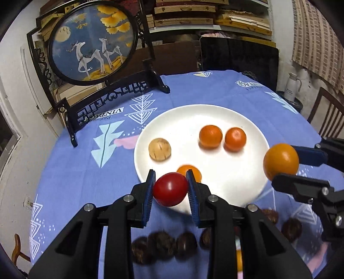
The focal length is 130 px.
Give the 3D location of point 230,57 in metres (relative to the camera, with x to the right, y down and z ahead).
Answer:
(0.545, -0.755, 0.931)

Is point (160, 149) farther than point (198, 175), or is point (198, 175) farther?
point (160, 149)

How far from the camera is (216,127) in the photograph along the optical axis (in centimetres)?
23.4

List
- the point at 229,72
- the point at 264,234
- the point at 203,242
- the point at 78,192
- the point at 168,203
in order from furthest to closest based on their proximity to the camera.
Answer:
the point at 229,72
the point at 78,192
the point at 203,242
the point at 168,203
the point at 264,234

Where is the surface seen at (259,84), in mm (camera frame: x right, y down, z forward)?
(402, -258, 458)

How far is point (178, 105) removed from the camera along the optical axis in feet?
1.278

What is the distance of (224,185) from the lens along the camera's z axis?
7.59 inches

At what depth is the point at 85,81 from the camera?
0.319m

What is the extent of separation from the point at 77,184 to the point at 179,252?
248 mm

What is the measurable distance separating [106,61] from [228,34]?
1.268m

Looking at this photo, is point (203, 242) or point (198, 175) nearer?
point (203, 242)

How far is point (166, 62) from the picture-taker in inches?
39.55

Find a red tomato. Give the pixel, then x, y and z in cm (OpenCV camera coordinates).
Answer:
(170, 189), at (0.1, 3.6, 9.3)

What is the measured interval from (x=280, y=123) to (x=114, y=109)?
0.536 meters

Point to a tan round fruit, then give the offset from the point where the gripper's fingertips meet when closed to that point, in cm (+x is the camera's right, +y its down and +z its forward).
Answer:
(159, 149), offset (-1.8, -2.0, 9.5)

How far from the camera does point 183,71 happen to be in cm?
107.1

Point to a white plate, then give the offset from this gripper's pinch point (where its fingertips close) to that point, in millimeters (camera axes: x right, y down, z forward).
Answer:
[226,115], offset (133, -95, 160)

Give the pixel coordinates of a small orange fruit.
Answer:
(194, 172)

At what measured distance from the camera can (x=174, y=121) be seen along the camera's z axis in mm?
306

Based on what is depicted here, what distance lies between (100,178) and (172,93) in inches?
14.43

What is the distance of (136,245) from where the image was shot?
0.130 m
